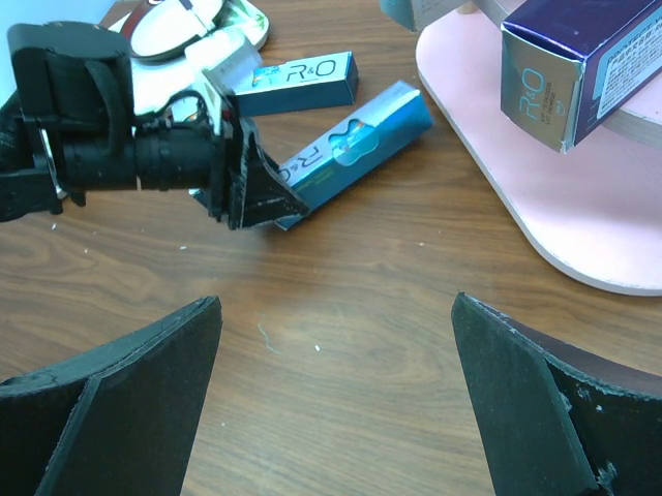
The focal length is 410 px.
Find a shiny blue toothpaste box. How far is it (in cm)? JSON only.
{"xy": [355, 147], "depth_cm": 39.6}
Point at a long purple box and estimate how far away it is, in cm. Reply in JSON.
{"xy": [575, 57], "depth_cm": 14.4}
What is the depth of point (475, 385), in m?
0.12
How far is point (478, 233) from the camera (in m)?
0.38
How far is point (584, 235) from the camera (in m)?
0.33
